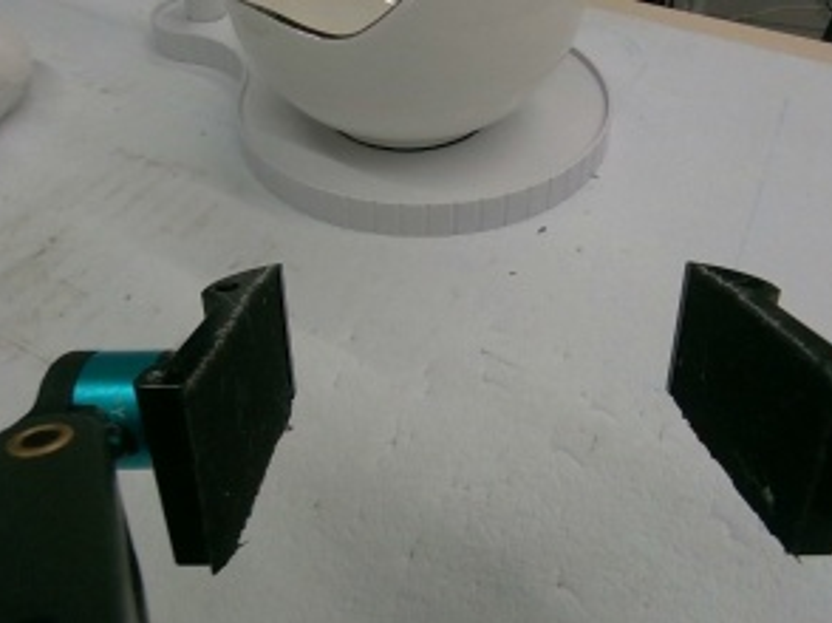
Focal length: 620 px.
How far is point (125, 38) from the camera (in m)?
0.342
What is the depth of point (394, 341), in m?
0.203
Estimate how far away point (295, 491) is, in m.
0.170
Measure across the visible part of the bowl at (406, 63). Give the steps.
Real span ≈ 10.3 cm
Edge pixels: (258, 75), (544, 75)
Span in the image = 544 − 258 = 286 px
